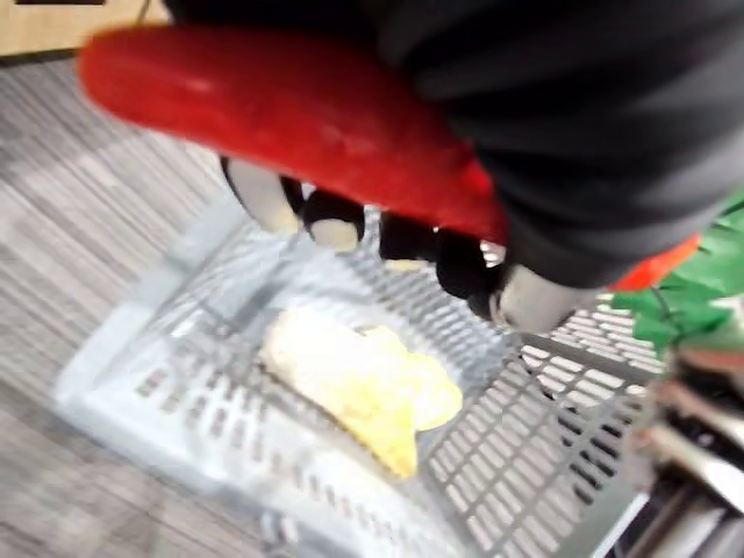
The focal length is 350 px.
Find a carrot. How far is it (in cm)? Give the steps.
Location: (291, 116)
Edges: (284, 173), (331, 39)
Size in the image = √((331 − 284)² + (173 − 39)²) = 142 px
Actual size ≈ 2.7 cm
Depth = focal length × actual size / size in the image = 350 × 2.7 / 142 = 6.7 cm
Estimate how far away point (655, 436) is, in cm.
13.9
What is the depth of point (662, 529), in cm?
13.0
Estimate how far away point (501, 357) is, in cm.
39.3
